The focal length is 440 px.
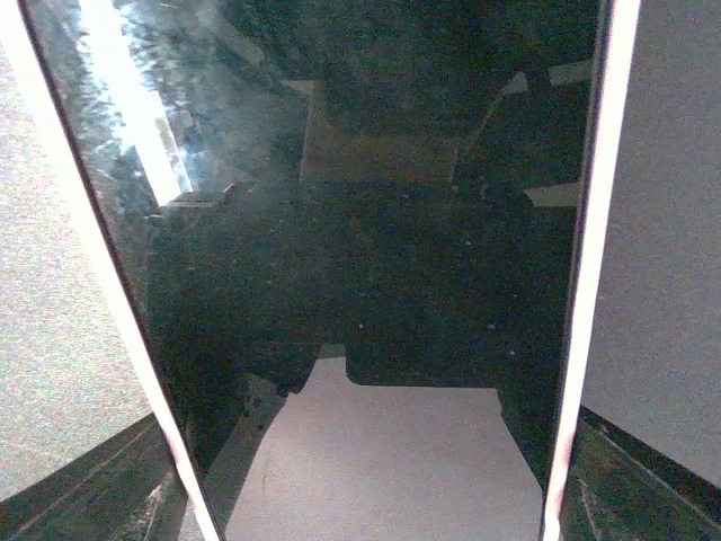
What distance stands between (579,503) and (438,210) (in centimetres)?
5.5

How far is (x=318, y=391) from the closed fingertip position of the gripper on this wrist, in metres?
0.023

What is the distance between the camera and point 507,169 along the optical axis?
0.202ft

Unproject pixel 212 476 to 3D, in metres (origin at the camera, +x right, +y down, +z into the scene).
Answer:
(-0.028, 0.040, 0.086)

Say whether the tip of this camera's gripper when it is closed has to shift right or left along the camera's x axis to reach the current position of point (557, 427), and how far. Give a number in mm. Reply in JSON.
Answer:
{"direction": "right", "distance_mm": 33}

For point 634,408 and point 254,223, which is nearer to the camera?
point 254,223

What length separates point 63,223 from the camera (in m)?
0.074

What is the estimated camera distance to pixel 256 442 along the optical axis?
8.3 centimetres

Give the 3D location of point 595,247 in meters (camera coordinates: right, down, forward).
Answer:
(0.035, -0.004, 0.063)

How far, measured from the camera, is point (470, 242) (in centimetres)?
6.6

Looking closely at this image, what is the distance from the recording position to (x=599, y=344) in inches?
3.31

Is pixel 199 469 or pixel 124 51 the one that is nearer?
pixel 124 51

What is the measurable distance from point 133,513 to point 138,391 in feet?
0.102

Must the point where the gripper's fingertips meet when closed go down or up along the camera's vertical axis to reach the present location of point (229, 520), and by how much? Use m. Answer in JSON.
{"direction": "down", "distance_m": 0.020}

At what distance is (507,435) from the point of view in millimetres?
84

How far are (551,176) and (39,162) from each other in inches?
3.07

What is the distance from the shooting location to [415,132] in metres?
0.060

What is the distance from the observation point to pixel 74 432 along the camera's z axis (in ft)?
0.313

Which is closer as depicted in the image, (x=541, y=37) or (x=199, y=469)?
(x=541, y=37)

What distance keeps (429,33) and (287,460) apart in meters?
0.078

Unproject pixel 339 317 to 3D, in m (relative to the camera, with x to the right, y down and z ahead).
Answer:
(-0.003, 0.007, 0.072)

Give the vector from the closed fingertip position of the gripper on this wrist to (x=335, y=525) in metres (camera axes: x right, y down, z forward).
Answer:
(-0.008, 0.025, 0.005)

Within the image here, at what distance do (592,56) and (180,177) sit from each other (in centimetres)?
5.7

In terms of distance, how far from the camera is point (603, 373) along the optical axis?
87 mm
